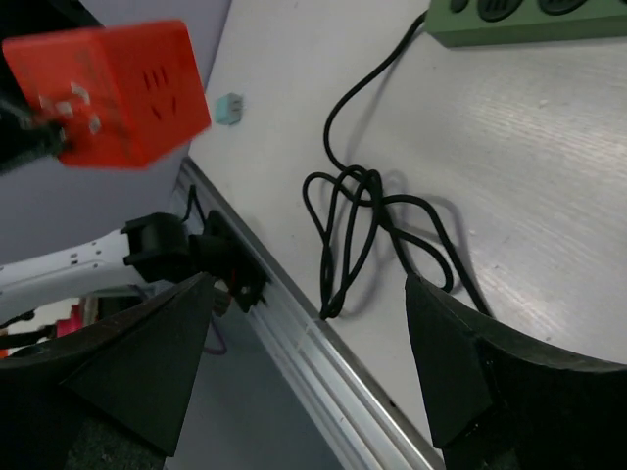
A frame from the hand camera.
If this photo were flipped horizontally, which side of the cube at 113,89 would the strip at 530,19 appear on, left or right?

left

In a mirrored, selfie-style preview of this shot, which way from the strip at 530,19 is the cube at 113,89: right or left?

right

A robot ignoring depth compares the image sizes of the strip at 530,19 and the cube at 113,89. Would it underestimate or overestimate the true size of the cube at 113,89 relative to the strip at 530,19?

overestimate

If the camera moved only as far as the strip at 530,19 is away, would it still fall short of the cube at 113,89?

no

